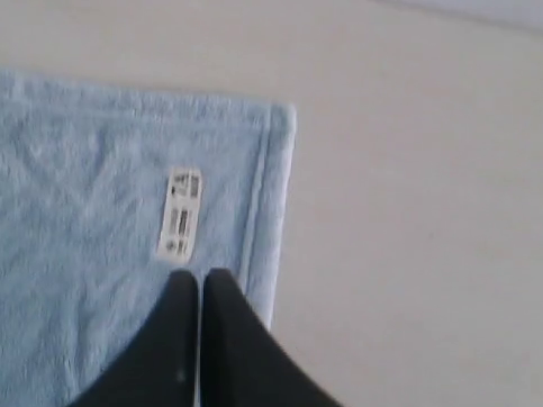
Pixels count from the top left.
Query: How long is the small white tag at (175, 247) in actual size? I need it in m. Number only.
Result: 0.06
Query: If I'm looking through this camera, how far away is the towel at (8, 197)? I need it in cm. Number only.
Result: 33
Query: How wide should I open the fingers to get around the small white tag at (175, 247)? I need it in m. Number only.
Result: 0.02
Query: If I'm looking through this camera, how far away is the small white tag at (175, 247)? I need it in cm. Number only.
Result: 33
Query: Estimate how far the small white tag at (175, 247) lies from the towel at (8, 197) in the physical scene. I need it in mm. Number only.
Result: 105
